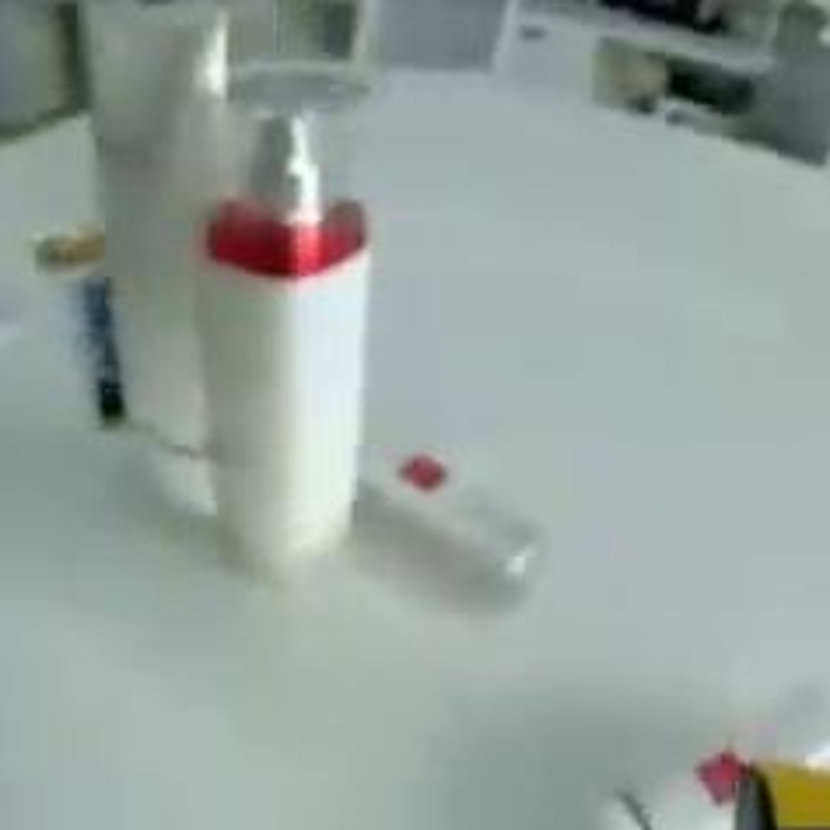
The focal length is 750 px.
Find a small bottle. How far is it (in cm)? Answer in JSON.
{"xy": [285, 239], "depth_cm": 18.9}
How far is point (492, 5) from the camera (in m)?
1.641
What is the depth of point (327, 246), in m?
0.192
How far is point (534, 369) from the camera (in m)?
0.376
